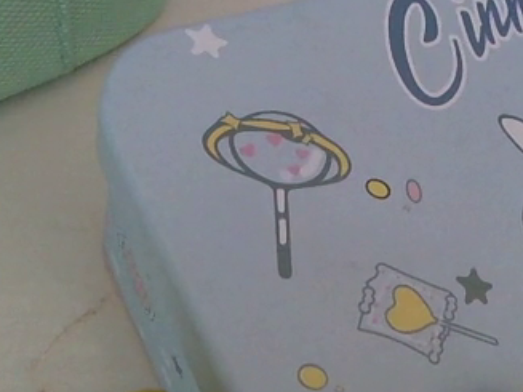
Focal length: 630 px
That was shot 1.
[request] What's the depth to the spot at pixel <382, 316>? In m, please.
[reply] 0.092 m.
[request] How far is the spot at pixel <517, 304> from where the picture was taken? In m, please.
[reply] Around 0.100 m.
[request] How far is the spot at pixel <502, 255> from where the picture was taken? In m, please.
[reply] Close to 0.103 m.
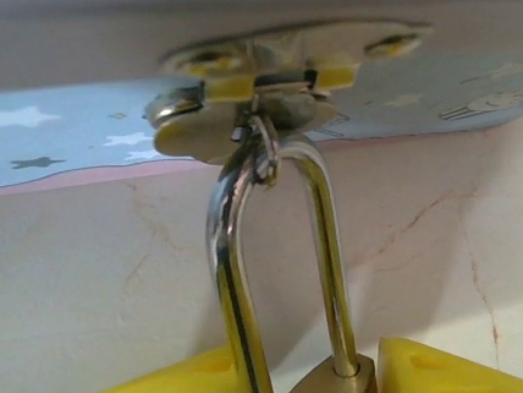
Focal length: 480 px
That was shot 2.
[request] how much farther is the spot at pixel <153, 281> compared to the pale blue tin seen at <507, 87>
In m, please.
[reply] by 0.028 m
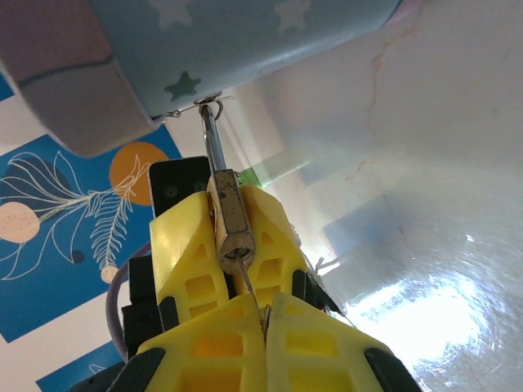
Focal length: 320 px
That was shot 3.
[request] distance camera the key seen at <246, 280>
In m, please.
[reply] I'd say 0.104 m.
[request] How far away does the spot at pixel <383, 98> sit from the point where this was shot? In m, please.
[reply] It's 0.107 m away.
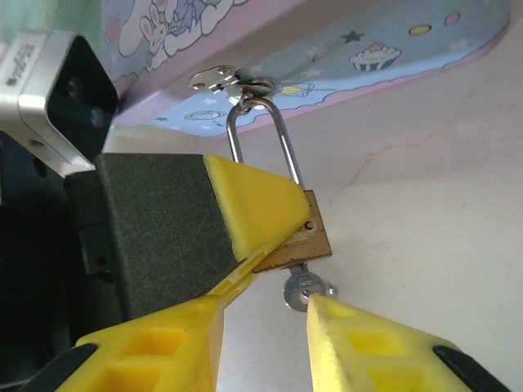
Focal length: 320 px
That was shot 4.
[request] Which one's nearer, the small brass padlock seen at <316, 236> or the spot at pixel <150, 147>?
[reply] Looks like the small brass padlock seen at <316, 236>.
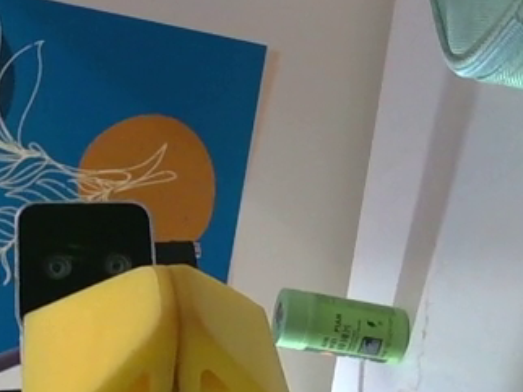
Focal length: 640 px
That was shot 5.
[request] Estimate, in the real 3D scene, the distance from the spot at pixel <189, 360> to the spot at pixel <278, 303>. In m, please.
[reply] ~0.458 m
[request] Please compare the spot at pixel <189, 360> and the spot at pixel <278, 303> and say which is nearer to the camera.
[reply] It's the spot at pixel <189, 360>.
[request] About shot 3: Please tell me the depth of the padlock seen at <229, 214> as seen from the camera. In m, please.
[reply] Close to 0.099 m.
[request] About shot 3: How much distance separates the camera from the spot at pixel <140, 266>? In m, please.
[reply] Depth: 0.175 m.
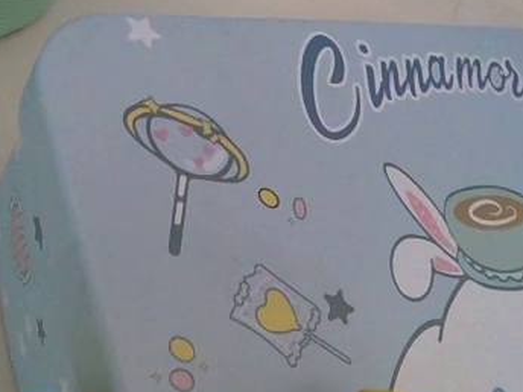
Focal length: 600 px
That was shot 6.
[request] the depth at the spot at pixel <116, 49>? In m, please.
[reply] Estimated at 0.102 m.
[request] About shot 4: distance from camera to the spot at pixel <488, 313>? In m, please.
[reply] Close to 0.111 m.
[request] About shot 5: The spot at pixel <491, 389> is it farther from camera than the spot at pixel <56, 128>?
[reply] no
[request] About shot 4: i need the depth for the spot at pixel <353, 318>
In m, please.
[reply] The camera is 0.076 m from the spot at pixel <353, 318>.
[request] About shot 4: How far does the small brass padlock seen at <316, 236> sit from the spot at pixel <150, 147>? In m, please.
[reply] 0.229 m
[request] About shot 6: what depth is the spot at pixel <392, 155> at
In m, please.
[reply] I'd estimate 0.125 m.
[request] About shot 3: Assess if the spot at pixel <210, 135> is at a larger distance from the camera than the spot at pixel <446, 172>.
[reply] yes
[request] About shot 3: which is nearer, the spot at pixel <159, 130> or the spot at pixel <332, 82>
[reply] The spot at pixel <332, 82>, I think.
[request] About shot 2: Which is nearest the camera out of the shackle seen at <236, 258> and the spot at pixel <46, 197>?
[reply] The shackle seen at <236, 258> is in front.
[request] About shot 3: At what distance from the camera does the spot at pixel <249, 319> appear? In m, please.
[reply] The camera is 0.075 m from the spot at pixel <249, 319>.
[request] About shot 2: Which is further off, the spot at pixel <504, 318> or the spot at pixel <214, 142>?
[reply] The spot at pixel <504, 318> is the more distant one.
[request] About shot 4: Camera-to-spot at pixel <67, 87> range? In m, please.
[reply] It's about 0.127 m away.
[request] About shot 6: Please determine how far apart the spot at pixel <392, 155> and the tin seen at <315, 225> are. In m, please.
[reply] My estimate is 0.028 m.
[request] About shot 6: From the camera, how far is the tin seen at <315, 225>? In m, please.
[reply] It's about 0.108 m away.
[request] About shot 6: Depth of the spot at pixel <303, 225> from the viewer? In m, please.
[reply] About 0.107 m.
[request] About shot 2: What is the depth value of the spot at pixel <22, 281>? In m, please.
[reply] Its depth is about 0.090 m.
